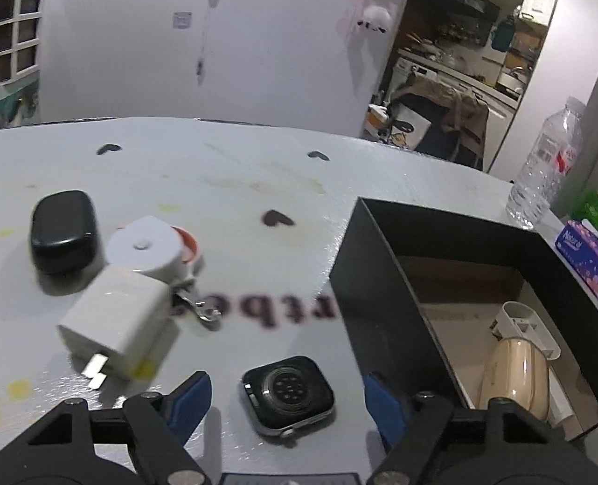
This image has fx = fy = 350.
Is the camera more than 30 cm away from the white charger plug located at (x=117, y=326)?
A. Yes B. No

B

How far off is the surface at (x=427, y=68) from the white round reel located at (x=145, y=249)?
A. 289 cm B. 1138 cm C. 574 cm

A

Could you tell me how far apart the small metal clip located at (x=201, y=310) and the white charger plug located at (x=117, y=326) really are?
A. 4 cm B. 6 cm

B

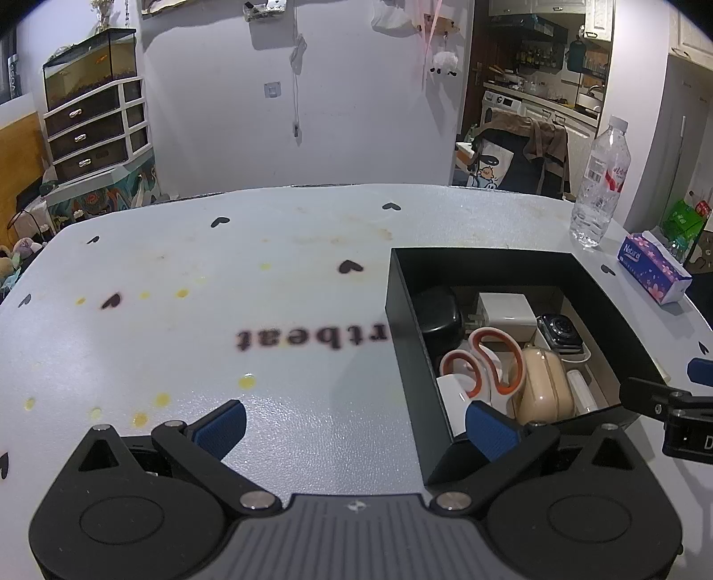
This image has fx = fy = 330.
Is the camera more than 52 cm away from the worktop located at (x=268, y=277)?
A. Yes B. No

B

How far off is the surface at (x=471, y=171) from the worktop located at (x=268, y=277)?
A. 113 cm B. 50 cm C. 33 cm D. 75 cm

A

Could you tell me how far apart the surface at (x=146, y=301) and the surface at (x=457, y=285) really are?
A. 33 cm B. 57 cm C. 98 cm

A

